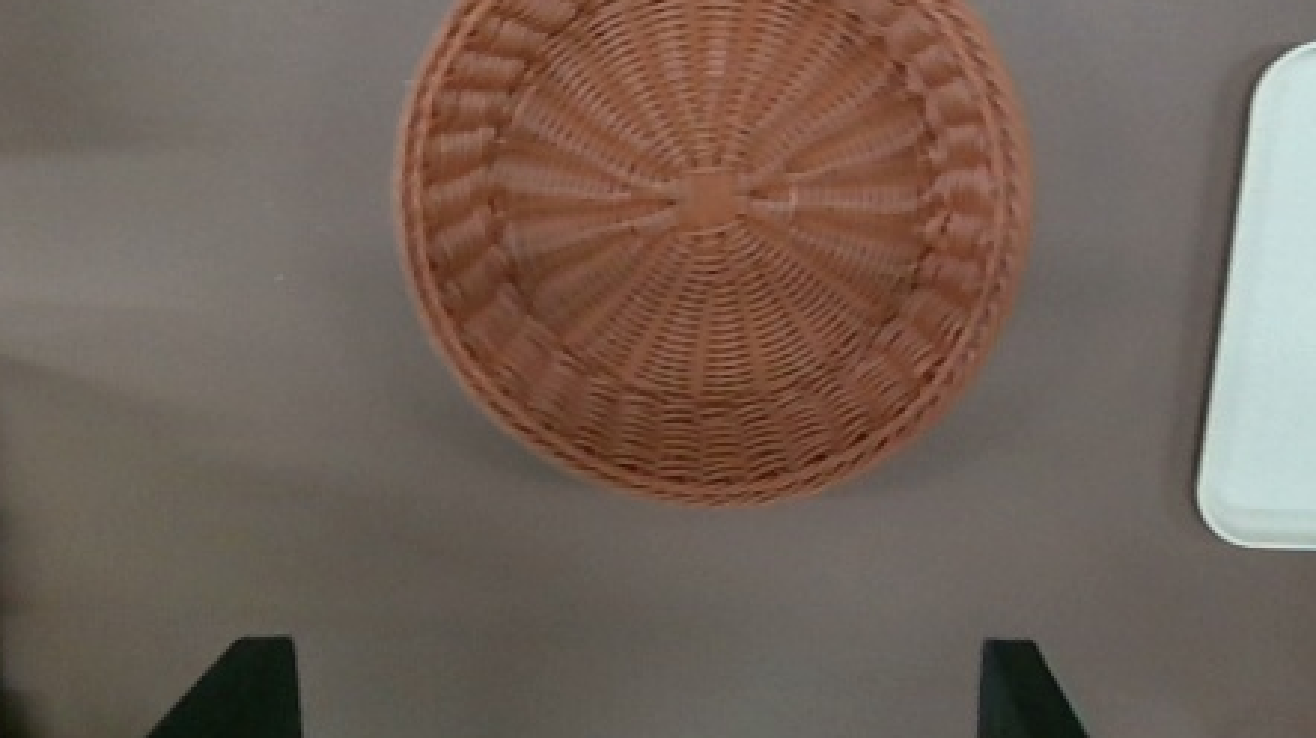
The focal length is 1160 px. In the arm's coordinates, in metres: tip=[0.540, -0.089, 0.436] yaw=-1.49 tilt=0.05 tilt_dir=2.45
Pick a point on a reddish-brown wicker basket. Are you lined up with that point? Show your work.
Reddish-brown wicker basket: at (716, 165)
Where the gripper would land: (733, 223)
Gap right in the picture ≈ -0.009 m
Gap up in the picture ≈ 0.030 m
Picture right, in the arm's axes = (cos(yaw), sin(yaw)) = (cos(-1.49), sin(-1.49)) = (0.081, -0.997)
Picture up, in the arm's axes = (-sin(yaw), cos(yaw)) = (0.997, 0.081)
Move = gap right × picture right + gap up × picture up = -0.009 × (0.081, -0.997) + 0.030 × (0.997, 0.081) = (0.029, 0.011) m
Target = tip + move = (0.540, -0.089) + (0.029, 0.011) = (0.569, -0.078) m
Length of the move = √(0.029² + 0.011²) = 0.031 m
Lined up (within 0.02 m)? 0.031 ≥ 0.02, so no
